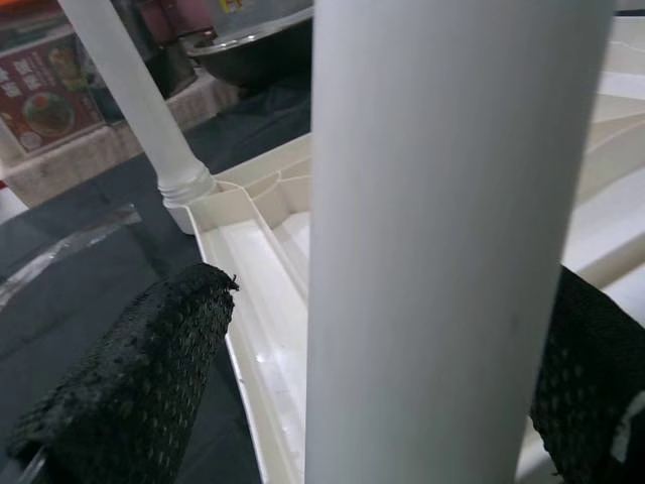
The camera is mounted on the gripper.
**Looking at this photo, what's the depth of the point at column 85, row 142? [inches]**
about 32.8 inches

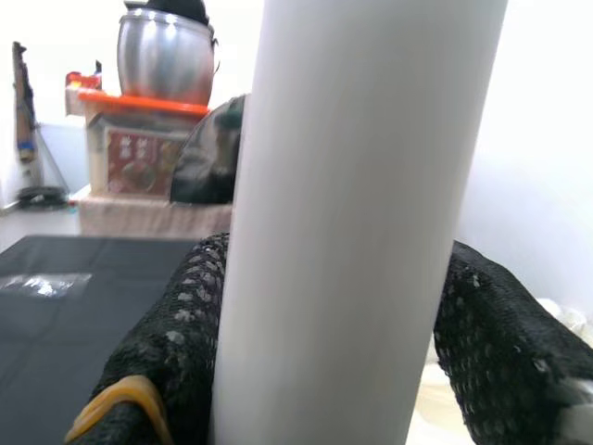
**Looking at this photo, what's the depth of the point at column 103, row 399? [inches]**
about 2.1 inches

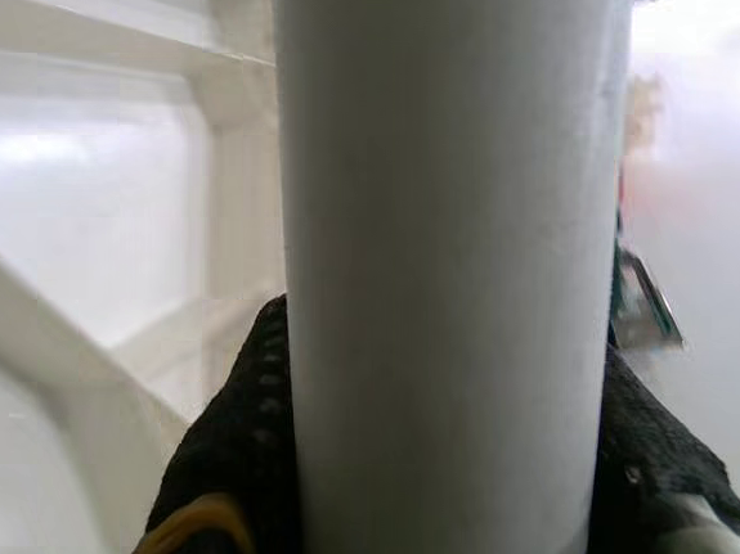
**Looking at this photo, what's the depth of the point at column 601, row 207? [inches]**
about 2.1 inches

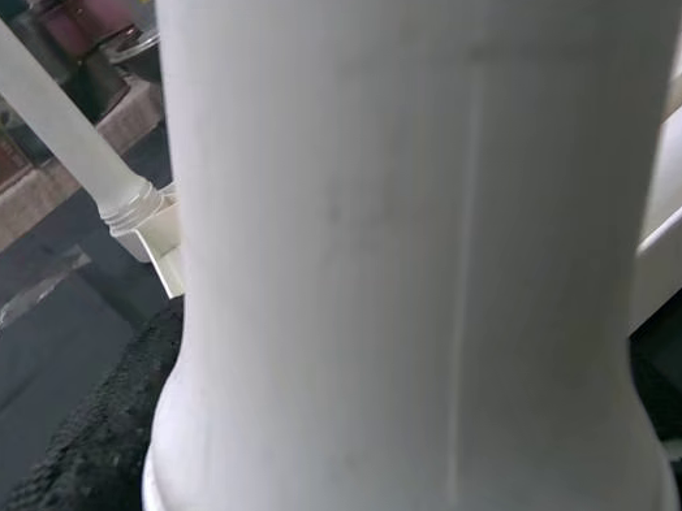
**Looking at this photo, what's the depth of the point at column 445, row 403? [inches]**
about 2.1 inches

